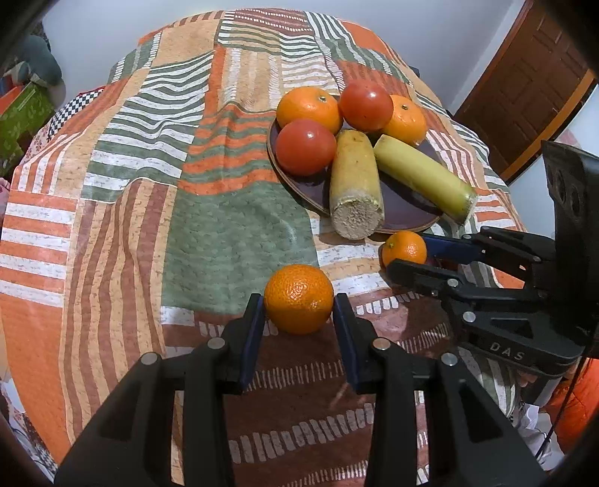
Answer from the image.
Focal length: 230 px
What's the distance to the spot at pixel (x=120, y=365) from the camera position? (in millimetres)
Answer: 97 millimetres
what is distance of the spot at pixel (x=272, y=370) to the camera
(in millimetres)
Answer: 120 millimetres
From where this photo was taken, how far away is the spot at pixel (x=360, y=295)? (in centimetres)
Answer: 14.9 centimetres
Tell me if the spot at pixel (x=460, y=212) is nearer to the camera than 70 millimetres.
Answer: no
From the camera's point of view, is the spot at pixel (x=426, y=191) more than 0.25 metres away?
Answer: no
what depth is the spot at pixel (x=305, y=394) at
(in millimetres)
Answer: 114 millimetres
